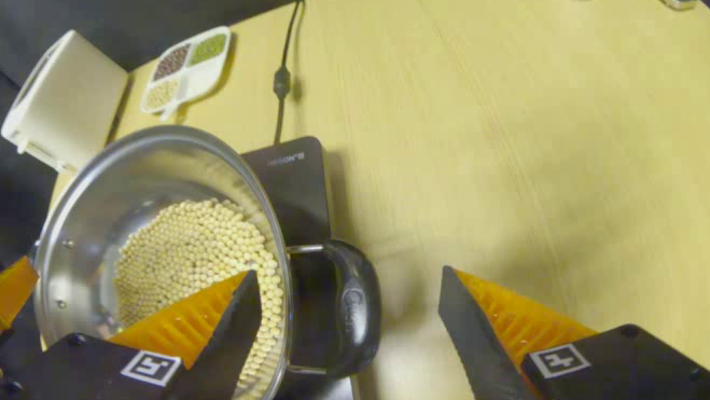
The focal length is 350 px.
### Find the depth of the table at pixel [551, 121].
267 millimeters

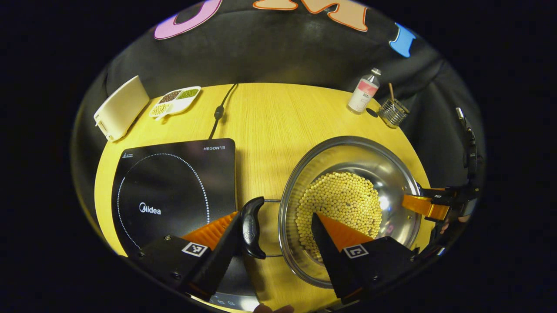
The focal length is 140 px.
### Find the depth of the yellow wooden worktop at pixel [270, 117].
311 millimeters

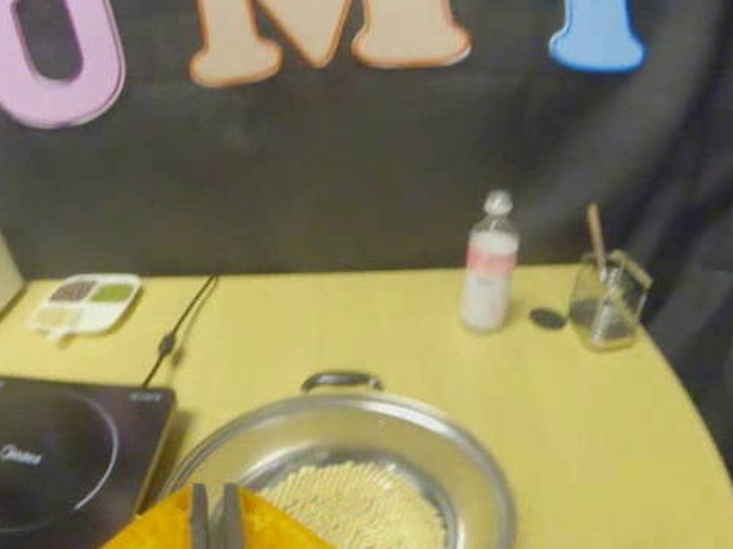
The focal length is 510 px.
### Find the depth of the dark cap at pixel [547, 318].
674 millimeters

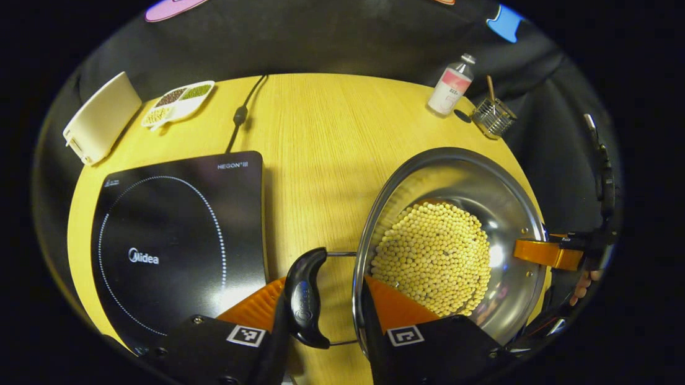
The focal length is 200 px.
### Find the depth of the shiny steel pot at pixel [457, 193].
203 millimeters

